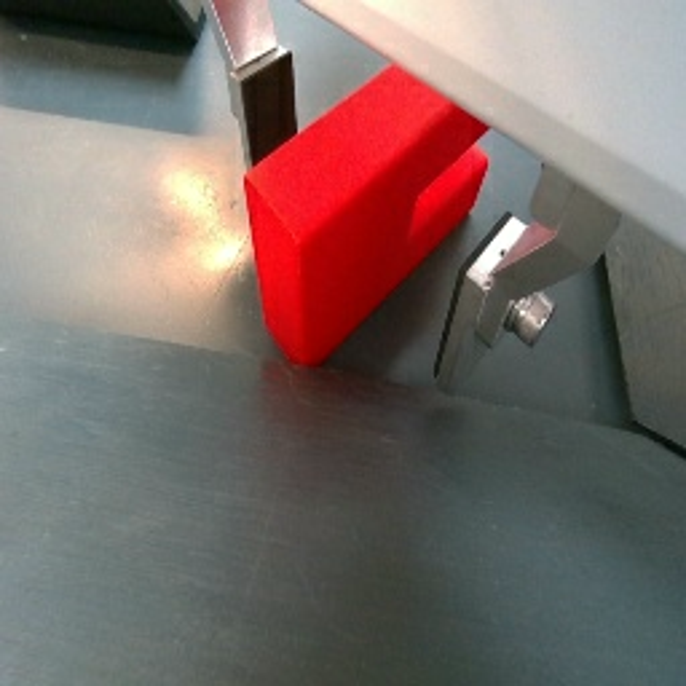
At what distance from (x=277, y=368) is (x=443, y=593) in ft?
0.28

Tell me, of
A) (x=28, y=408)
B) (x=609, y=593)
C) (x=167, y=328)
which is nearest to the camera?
(x=609, y=593)

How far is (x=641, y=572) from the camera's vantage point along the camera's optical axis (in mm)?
86

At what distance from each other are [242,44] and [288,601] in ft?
0.46

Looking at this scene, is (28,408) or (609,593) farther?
(28,408)

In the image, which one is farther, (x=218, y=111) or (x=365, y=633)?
(x=218, y=111)

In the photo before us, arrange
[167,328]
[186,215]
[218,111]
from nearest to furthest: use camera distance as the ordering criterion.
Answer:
[167,328], [186,215], [218,111]

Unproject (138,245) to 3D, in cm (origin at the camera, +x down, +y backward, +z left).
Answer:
(-3.2, -17.9, 8.5)

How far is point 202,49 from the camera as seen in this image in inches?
8.93

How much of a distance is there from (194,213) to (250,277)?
37 millimetres

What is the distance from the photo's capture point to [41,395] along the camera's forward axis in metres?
0.11

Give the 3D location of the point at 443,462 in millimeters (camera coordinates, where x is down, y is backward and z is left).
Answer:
(24, -110, -29)

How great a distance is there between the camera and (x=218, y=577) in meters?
0.07

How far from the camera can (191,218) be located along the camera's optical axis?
0.606 feet

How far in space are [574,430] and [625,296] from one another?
0.179 feet

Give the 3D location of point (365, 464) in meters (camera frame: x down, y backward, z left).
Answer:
(0.023, -0.105, -0.008)

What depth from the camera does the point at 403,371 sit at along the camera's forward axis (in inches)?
6.36

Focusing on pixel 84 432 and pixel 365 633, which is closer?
pixel 365 633

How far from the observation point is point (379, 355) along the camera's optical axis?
164 millimetres

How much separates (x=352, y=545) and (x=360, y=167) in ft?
0.24

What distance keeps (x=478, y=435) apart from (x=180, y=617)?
3.61 inches

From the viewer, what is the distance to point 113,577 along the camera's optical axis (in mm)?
68

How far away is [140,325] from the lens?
16.5cm
